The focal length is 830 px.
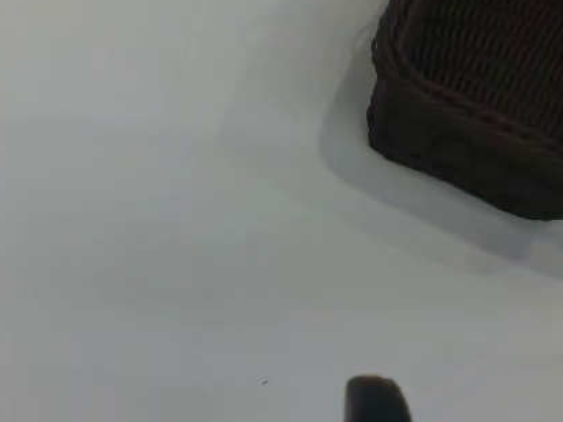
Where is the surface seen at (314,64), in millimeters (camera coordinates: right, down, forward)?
(23, -101, 582)

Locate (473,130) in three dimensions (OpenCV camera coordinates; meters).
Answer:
(0.100, -0.042, 0.442)

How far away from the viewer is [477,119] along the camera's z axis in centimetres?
43.8

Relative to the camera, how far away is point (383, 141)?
0.526 meters

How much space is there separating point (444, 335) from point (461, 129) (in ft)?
0.444

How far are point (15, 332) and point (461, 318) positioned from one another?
265mm

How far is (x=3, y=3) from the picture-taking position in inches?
21.95

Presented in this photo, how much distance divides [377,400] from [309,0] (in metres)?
0.521

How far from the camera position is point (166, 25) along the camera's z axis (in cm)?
57.4

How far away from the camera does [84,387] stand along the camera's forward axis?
18.04 inches

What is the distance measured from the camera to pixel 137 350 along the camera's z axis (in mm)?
473

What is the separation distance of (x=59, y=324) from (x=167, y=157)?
0.415ft

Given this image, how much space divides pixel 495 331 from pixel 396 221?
0.091m

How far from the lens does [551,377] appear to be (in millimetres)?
510

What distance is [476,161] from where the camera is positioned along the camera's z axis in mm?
487

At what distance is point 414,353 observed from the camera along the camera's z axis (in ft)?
1.646

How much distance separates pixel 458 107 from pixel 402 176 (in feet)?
0.393

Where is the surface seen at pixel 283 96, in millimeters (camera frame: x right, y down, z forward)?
(1, -77, 566)
